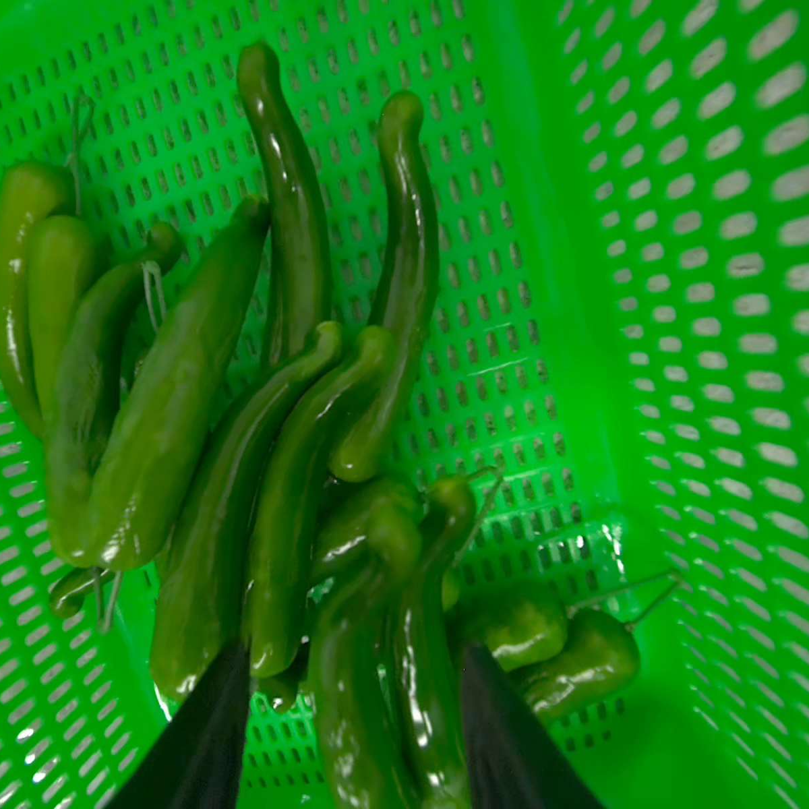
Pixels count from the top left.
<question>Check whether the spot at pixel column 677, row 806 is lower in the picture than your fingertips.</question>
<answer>yes</answer>
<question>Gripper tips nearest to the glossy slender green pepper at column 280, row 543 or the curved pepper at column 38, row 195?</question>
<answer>glossy slender green pepper</answer>
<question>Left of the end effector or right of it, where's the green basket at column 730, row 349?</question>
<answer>right</answer>
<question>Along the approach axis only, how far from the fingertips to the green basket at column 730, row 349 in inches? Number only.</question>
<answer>1.2</answer>
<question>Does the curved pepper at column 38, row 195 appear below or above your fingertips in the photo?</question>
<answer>above</answer>
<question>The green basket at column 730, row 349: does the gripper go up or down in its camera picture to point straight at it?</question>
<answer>up</answer>
